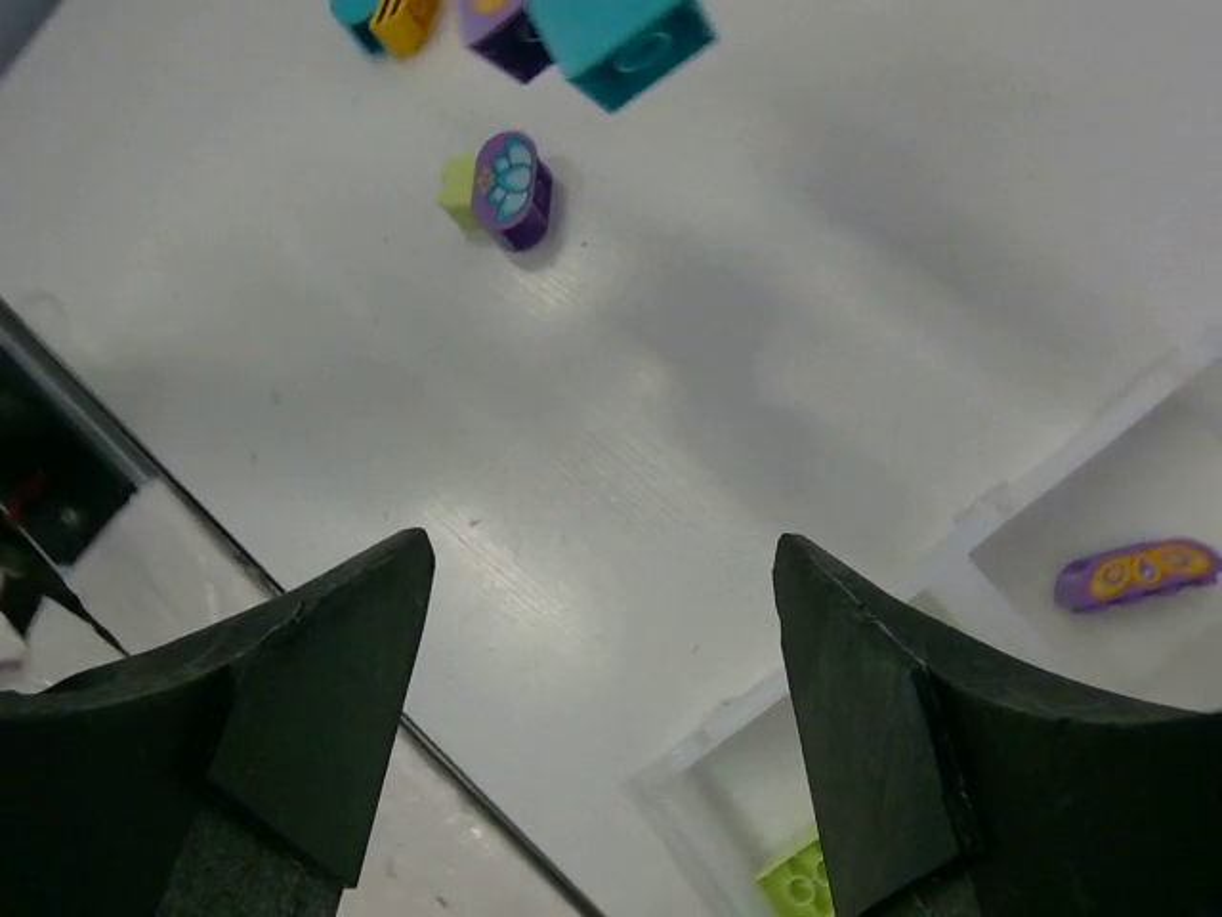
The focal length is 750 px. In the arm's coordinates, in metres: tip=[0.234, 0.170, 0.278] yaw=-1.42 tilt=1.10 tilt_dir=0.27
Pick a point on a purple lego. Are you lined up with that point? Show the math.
Purple lego: at (1138, 572)
Where the gripper would land if it went straight down: (732, 592)
Error right in the picture ≈ 0.183 m
Error up in the picture ≈ 0.007 m
Picture right, in the arm's axes = (cos(yaw), sin(yaw)) = (cos(-1.42), sin(-1.42)) = (0.150, -0.989)
Picture up, in the arm's axes = (-sin(yaw), cos(yaw)) = (0.989, 0.150)
Move = error right × picture right + error up × picture up = 0.183 × (0.150, -0.989) + 0.007 × (0.989, 0.150) = (0.034, -0.180) m
Goal = tip + move = (0.234, 0.170) + (0.034, -0.180) = (0.268, -0.010) m
Distance to move = √(0.034² + (-0.180)²) = 0.183 m
Lined up (within 0.02 m)? 0.183 ≥ 0.02, so no
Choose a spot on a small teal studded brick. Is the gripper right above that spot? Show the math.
Small teal studded brick: at (613, 48)
Where the gripper would land if it went straight down: (732, 592)
Error right in the picture ≈ 0.006 m (as if seen from straight overhead; perspective puts the point's pixel left of the landing spot)
Error up in the picture ≈ 0.102 m
Picture right, in the arm's axes = (cos(yaw), sin(yaw)) = (cos(-1.42), sin(-1.42)) = (0.150, -0.989)
Picture up, in the arm's axes = (-sin(yaw), cos(yaw)) = (0.989, 0.150)
Move = error right × picture right + error up × picture up = 0.006 × (0.150, -0.989) + 0.102 × (0.989, 0.150) = (0.102, 0.009) m
Goal = tip + move = (0.234, 0.170) + (0.102, 0.009) = (0.336, 0.179) m
Distance to move = √(0.102² + 0.009²) = 0.102 m
Lined up (within 0.02 m)? 0.102 ≥ 0.02, so no
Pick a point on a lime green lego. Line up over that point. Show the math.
Lime green lego: at (461, 170)
Where the gripper would land if it went straight down: (732, 592)
Error right in the picture ≈ -0.150 m
Error up in the picture ≈ 0.245 m
Picture right, in the arm's axes = (cos(yaw), sin(yaw)) = (cos(-1.42), sin(-1.42)) = (0.150, -0.989)
Picture up, in the arm's axes = (-sin(yaw), cos(yaw)) = (0.989, 0.150)
Move = error right × picture right + error up × picture up = -0.150 × (0.150, -0.989) + 0.245 × (0.989, 0.150) = (0.220, 0.185) m
Goal = tip + move = (0.234, 0.170) + (0.220, 0.185) = (0.454, 0.355) m
Distance to move = √(0.220² + 0.185²) = 0.287 m
Lined up already (within 0.02 m)? 0.287 ≥ 0.02, so no
